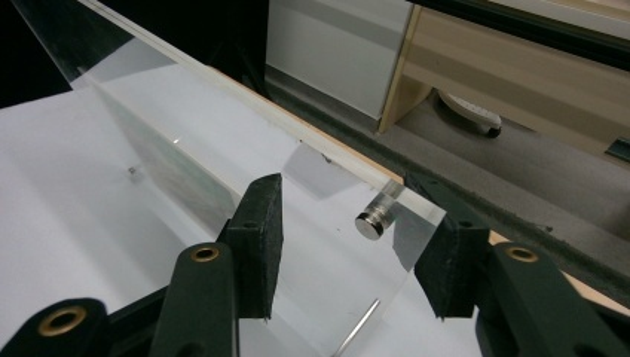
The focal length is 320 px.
Between the spot at [176, 29] and the spot at [379, 30], the object deeper in the scene is the spot at [379, 30].
From where the picture was taken, the spot at [70, 148] is about 0.41m away.
The spot at [629, 177] has a depth from the camera of 1.58m.
From the viewpoint of this photo, the spot at [499, 36] is 1.11m away.
Of the two, the spot at [217, 36] and the spot at [549, 162], the farther is the spot at [549, 162].
The real-world distance between the spot at [549, 162] and the spot at [499, 36] is approximately 0.83m.
